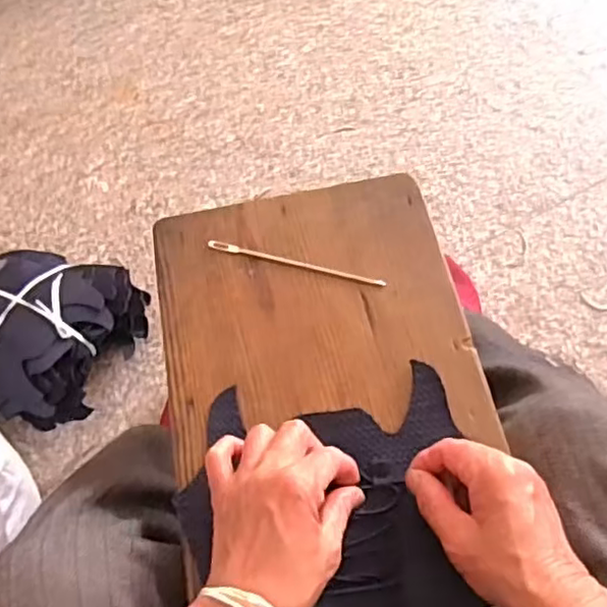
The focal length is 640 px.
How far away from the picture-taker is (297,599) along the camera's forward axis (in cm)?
36.0

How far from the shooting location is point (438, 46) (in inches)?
45.26

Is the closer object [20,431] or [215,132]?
[20,431]

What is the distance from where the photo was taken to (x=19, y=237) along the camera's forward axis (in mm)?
1023

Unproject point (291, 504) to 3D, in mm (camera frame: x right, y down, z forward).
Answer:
(-6, 111, 371)

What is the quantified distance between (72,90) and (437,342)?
925 mm

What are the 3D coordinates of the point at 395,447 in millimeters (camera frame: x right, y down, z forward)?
(64, 99, 454)

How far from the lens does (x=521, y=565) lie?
349 millimetres

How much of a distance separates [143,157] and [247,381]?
2.295ft

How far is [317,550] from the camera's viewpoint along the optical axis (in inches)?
14.80

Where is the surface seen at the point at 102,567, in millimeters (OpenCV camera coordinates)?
(-122, 160, 414)

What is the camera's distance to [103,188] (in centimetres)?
105.5

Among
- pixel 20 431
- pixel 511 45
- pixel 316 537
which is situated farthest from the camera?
pixel 511 45

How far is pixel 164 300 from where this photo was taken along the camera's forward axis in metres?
0.521

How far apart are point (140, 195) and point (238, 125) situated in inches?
8.13

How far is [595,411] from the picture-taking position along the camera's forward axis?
0.446 m

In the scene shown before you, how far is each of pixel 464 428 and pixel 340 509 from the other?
0.108 meters

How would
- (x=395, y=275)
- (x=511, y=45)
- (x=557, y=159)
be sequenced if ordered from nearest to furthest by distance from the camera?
(x=395, y=275) < (x=557, y=159) < (x=511, y=45)

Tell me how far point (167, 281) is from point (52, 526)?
191 mm

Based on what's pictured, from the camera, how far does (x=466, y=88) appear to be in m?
1.102

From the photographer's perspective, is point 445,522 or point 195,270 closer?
point 445,522

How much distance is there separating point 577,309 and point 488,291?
129 mm

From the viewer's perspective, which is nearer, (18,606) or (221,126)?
(18,606)
